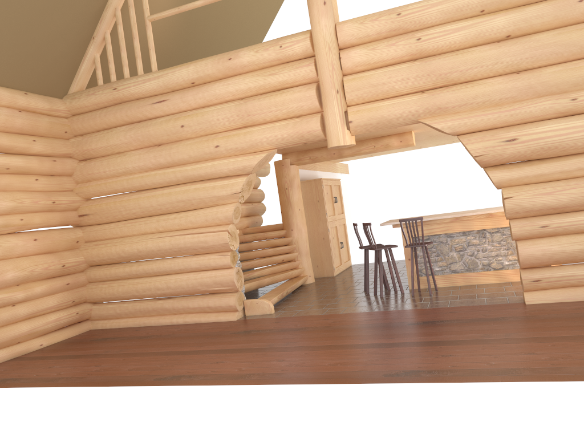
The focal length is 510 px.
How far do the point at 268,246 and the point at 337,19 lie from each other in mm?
5299

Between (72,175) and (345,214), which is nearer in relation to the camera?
(72,175)

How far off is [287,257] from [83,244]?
14.0ft

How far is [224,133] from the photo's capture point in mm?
8516

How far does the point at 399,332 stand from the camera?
6.38 metres

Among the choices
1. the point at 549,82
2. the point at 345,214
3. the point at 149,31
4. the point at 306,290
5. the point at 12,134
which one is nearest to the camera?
the point at 549,82

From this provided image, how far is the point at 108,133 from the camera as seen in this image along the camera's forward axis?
30.4 ft

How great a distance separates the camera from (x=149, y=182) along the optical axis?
906 cm

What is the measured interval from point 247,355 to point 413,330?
2118 millimetres

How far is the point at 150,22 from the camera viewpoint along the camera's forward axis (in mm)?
9061

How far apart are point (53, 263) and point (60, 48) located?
3.77 m

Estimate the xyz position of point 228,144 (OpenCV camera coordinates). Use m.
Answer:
(-1.06, -1.25, 8.42)

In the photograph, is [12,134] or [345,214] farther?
[345,214]

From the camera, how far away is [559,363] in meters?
4.61

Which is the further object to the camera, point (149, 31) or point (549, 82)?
point (149, 31)

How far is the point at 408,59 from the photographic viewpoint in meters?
7.52

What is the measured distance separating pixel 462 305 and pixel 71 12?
801cm

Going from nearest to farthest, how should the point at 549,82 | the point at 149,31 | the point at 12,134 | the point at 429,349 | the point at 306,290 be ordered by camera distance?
the point at 429,349, the point at 549,82, the point at 12,134, the point at 149,31, the point at 306,290

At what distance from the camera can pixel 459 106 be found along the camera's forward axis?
7.21m

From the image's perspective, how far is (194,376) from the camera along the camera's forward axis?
5.73 m

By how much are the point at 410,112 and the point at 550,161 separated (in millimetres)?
2024

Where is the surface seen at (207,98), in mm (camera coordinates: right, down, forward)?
(-1429, -2049, 8589)

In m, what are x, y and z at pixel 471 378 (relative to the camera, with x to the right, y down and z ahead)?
(1.61, 1.43, 4.53)
